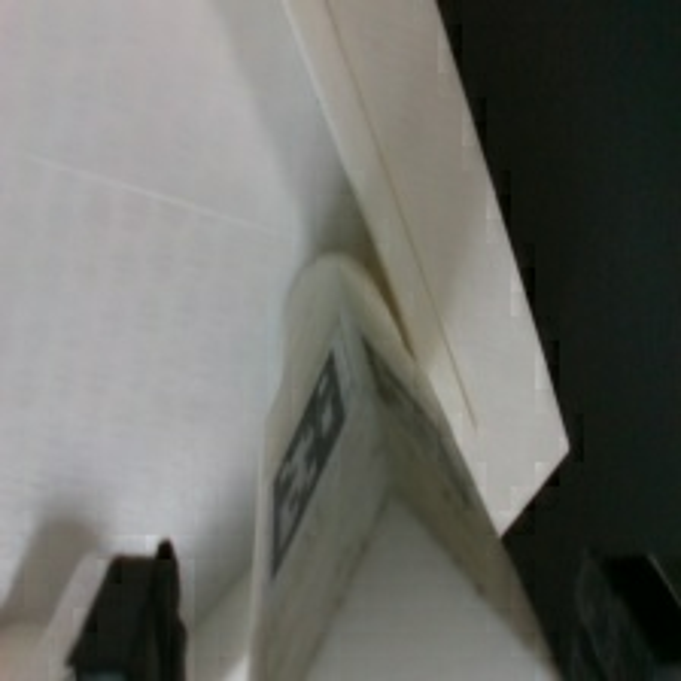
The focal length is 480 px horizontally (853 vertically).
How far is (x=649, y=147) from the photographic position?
0.152m

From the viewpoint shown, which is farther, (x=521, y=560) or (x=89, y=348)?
(x=521, y=560)

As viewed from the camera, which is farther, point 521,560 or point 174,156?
point 521,560

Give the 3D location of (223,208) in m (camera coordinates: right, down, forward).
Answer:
(-0.035, -0.020, 0.136)

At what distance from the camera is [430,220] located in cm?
11.7

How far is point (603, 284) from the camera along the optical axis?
0.157 metres

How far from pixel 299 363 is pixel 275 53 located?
0.169ft

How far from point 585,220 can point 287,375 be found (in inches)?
3.96

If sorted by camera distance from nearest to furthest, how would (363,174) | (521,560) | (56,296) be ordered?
1. (363,174)
2. (56,296)
3. (521,560)

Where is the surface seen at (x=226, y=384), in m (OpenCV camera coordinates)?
(-0.036, 0.008, 0.145)

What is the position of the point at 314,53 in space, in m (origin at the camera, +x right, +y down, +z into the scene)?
(-0.007, -0.035, 0.107)

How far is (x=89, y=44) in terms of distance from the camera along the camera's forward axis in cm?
12.5

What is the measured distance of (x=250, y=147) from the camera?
0.135m

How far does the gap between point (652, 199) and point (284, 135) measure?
118mm

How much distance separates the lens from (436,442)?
0.281ft

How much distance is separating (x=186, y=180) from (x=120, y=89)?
2.1 cm

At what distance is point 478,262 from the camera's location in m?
0.120

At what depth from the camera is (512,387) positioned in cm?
12.8

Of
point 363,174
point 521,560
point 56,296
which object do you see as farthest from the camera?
point 521,560

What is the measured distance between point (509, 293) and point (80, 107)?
0.115 metres

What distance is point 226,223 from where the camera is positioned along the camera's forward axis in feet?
0.450

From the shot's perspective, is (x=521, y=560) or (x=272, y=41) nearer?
(x=272, y=41)

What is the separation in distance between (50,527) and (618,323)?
184mm
